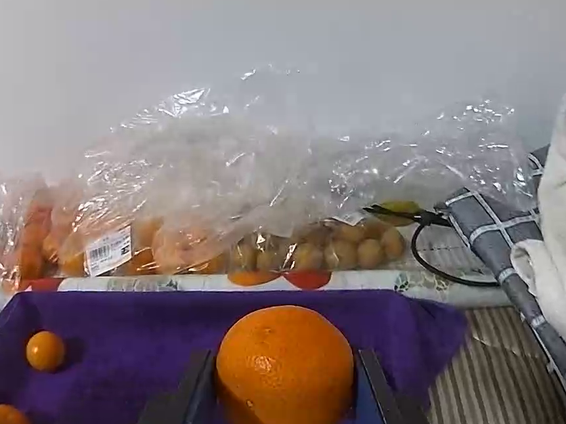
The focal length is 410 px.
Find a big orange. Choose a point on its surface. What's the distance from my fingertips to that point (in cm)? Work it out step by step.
Where the fingertips would meet: at (286, 368), depth ~ 12.9 cm
Big orange: at (284, 362), depth ~ 10.0 cm
Ahead = object depth - fingertip depth = 10.0 - 12.9 = -2.9 cm
Right of the fingertips ~ -0.1 cm
Down from the fingertips ~ -1.0 cm
Total distance = sqrt(ahead**2 + right**2 + down**2) = sqrt((-2.9)**2 + (-0.1)**2 + (-1.0)**2) = 3.1 cm
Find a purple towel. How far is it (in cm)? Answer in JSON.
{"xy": [131, 344], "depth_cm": 30.5}
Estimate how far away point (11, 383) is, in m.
0.268
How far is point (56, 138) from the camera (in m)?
0.393
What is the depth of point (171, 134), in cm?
35.6
